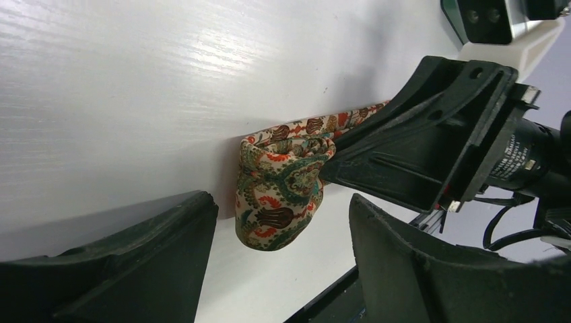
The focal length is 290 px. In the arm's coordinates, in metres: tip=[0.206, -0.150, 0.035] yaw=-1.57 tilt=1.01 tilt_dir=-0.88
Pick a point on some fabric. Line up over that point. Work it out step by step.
Fabric: pixel (284, 190)
Where the gripper would land: (280, 197)
Gap right in the image ≈ -0.002 m
Gap up in the image ≈ 0.005 m
Image right, in the arm's axes = (cos(yaw), sin(yaw)) = (cos(-1.57), sin(-1.57)) = (0.001, -1.000)
Image up, in the arm's axes = (-sin(yaw), cos(yaw)) = (1.000, 0.001)
Move = gap right · image right + gap up · image up = -0.002 · (0.001, -1.000) + 0.005 · (1.000, 0.001) = (0.005, 0.002) m
Goal = tip + move = (0.206, -0.150) + (0.005, 0.002) = (0.211, -0.148) m
Length of the move = √(0.005² + 0.002²) = 0.005 m
Lined up before moving (within 0.02 m)? 0.005 < 0.02, so yes
